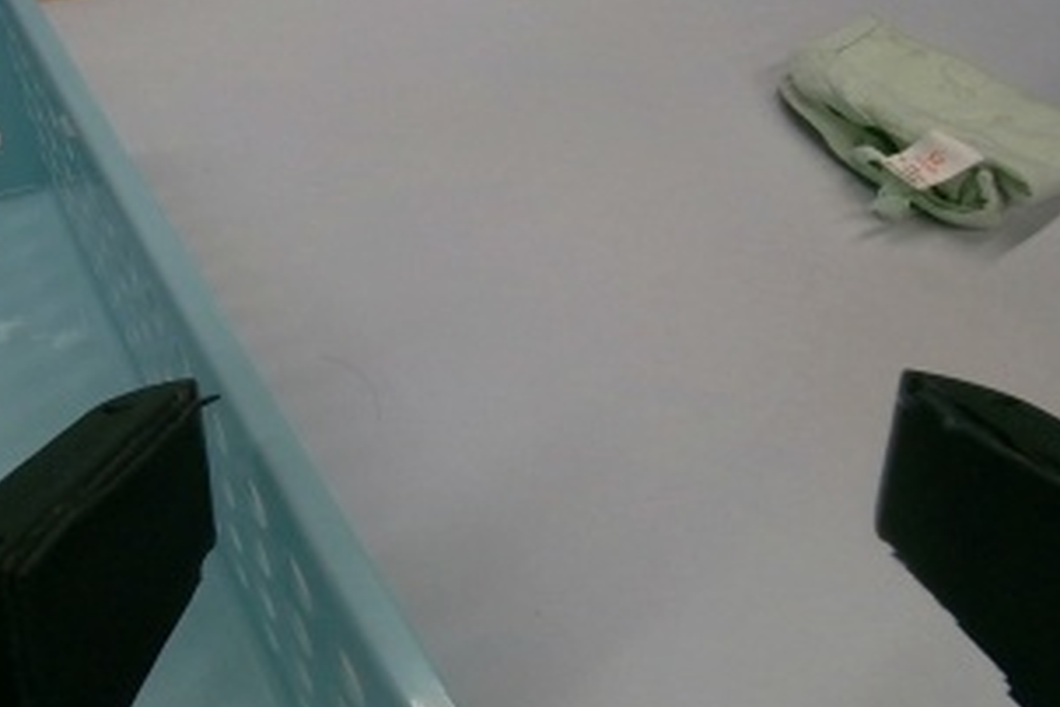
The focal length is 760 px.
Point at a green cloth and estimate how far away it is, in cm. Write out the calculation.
Location: (879, 92)
Edges: (789, 71), (1043, 198)
Span in pixels = sqrt((1043 - 789)**2 + (198 - 71)**2) = 284 px
True span ~ 11.2 cm
Distance = focal length * true span / span in pixels = 760 * 11.2 / 284 = 30.0 cm
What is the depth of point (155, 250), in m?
0.13
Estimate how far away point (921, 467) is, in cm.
8.4
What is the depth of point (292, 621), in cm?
11.9
